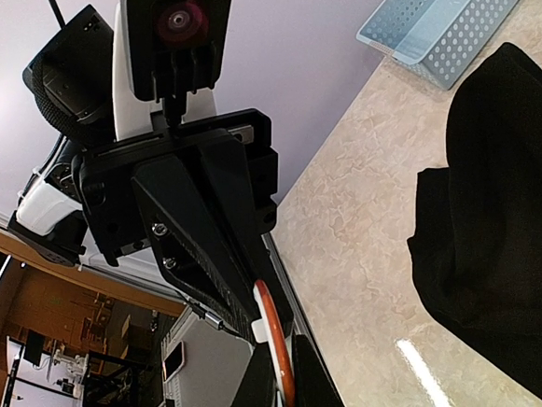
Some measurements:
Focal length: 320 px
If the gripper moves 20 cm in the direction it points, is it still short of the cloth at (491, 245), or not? No.
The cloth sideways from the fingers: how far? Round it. 19 cm right.
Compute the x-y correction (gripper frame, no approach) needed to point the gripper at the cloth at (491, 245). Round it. 19 cm right, 6 cm down.
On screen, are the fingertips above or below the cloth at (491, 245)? Below.
